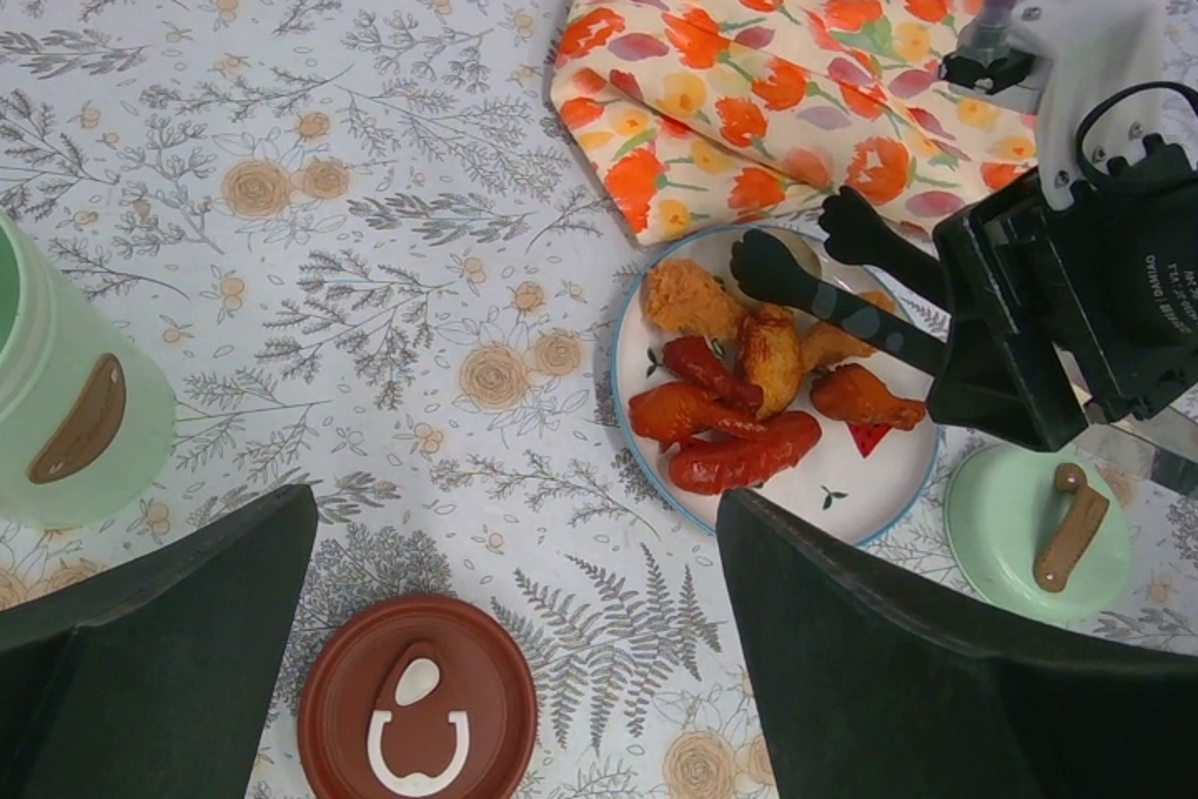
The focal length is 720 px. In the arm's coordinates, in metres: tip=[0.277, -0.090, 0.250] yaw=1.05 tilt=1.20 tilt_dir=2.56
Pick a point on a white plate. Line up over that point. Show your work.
White plate: at (849, 491)
Going straight down, the gripper lands at: (453, 587)
Offset right in the image ≈ 0.228 m
Offset up in the image ≈ 0.057 m
Image right, in the arm's axes = (cos(yaw), sin(yaw)) = (cos(1.05), sin(1.05)) = (0.498, 0.867)
Image up, in the arm's axes = (-sin(yaw), cos(yaw)) = (-0.867, 0.498)
Move = offset right × image right + offset up × image up = 0.228 × (0.498, 0.867) + 0.057 × (-0.867, 0.498) = (0.064, 0.226) m
Goal = tip + move = (0.277, -0.090) + (0.064, 0.226) = (0.341, 0.136) m
Length of the move = √(0.064² + 0.226²) = 0.235 m
Lined up before the move (within 0.02 m)? 0.235 ≥ 0.02, so no
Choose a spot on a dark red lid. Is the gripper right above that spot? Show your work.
Dark red lid: at (418, 706)
Going straight down, the gripper lands at: (453, 587)
Offset right in the image ≈ -0.017 m
Offset up in the image ≈ -0.057 m
Image right, in the arm's axes = (cos(yaw), sin(yaw)) = (cos(1.05), sin(1.05)) = (0.498, 0.867)
Image up, in the arm's axes = (-sin(yaw), cos(yaw)) = (-0.867, 0.498)
Move = offset right × image right + offset up × image up = -0.017 × (0.498, 0.867) + (-0.057) × (-0.867, 0.498) = (0.041, -0.043) m
Goal = tip + move = (0.277, -0.090) + (0.041, -0.043) = (0.318, -0.133) m
Length of the move = √(0.041² + (-0.043)²) = 0.059 m
Lined up (within 0.02 m)? 0.059 ≥ 0.02, so no
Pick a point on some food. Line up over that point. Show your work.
Food: at (854, 400)
Going straight down, the gripper lands at: (453, 587)
Offset right in the image ≈ 0.221 m
Offset up in the image ≈ 0.104 m
Image right, in the arm's axes = (cos(yaw), sin(yaw)) = (cos(1.05), sin(1.05)) = (0.498, 0.867)
Image up, in the arm's axes = (-sin(yaw), cos(yaw)) = (-0.867, 0.498)
Move = offset right × image right + offset up × image up = 0.221 × (0.498, 0.867) + 0.104 × (-0.867, 0.498) = (0.020, 0.243) m
Goal = tip + move = (0.277, -0.090) + (0.020, 0.243) = (0.297, 0.153) m
Length of the move = √(0.020² + 0.243²) = 0.244 m
Lined up before the move (within 0.02 m)? 0.244 ≥ 0.02, so no
